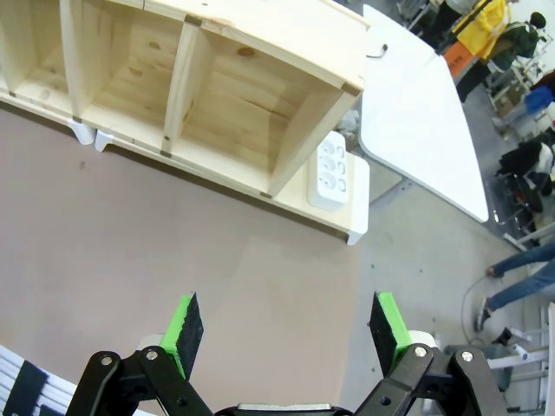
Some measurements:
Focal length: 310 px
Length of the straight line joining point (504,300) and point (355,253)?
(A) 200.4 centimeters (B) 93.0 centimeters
(A)
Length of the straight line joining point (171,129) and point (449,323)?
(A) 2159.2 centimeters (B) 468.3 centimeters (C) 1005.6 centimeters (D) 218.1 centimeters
(D)
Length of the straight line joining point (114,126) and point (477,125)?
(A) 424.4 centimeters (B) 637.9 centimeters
(A)
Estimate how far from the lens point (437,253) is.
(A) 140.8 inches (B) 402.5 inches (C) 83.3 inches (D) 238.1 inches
(C)
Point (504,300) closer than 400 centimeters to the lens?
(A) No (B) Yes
(B)
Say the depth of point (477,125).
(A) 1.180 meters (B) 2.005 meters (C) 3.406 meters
(C)
